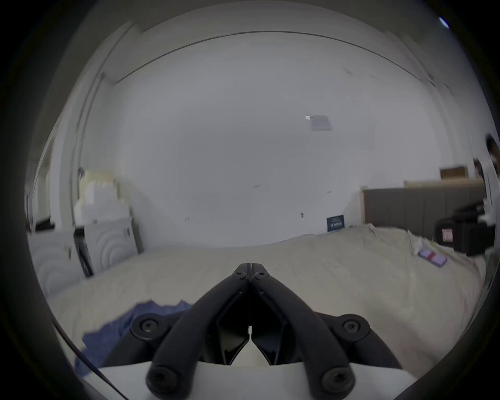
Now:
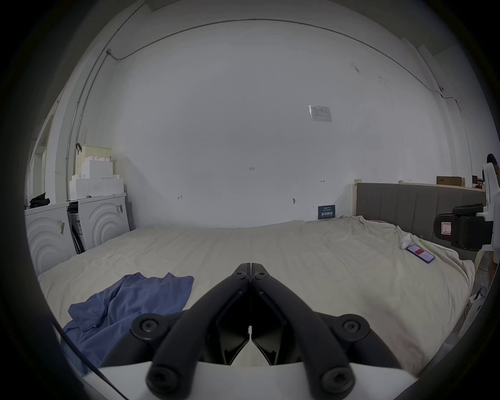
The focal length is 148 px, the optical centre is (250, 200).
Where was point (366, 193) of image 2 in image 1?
[374, 199]
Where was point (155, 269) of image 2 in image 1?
[167, 295]
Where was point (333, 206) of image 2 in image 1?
[341, 216]
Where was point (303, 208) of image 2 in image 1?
[312, 222]
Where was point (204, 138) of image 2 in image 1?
[206, 158]
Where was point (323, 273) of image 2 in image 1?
[337, 290]
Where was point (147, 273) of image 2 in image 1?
[160, 301]
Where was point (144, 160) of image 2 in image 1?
[148, 182]
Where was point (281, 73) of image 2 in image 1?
[278, 86]
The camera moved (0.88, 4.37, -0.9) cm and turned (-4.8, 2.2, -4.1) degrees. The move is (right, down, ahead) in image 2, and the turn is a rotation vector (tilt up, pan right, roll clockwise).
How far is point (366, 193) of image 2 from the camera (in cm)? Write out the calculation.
Same point in image 1: (374, 199)
Lens distortion: too large to triangulate
Estimated depth ≈ 93.0 cm
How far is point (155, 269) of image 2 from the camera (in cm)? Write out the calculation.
Same point in image 1: (167, 295)
Lens distortion: too large to triangulate
Estimated depth ≈ 48.8 cm
